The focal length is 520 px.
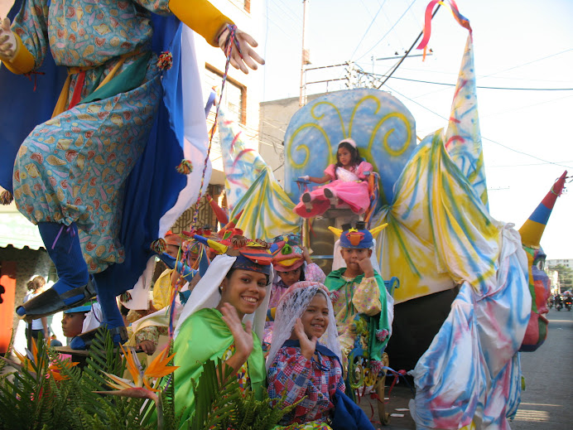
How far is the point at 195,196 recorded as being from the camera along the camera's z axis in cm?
262

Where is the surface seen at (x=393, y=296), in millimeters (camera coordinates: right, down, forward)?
(994, 752, 4805)

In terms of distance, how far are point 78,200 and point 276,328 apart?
1099 mm

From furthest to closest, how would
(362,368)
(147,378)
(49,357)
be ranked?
1. (362,368)
2. (49,357)
3. (147,378)

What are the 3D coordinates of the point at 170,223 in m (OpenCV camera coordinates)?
(-0.57, 0.04, 2.55)

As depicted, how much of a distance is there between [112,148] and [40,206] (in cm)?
46

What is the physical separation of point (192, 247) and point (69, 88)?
939mm

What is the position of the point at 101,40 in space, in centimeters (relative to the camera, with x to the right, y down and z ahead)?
(-82, -77, 229)

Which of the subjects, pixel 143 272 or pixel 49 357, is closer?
pixel 49 357

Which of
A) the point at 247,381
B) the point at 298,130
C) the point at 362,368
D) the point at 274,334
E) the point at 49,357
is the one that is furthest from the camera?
the point at 298,130

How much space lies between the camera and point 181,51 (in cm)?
263

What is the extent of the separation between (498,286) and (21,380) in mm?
3686

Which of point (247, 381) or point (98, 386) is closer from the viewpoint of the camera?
point (98, 386)

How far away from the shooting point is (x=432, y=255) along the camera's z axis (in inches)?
189

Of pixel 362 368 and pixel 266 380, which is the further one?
pixel 362 368

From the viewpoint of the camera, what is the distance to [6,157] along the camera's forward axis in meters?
2.37

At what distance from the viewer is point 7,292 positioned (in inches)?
315

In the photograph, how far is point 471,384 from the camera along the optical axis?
12.0ft

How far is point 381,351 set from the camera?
159 inches

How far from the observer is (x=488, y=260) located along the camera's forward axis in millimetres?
4355

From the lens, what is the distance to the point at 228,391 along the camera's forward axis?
1356 millimetres

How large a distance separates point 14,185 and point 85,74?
0.73m

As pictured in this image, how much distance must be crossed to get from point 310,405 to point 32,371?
3.73 feet
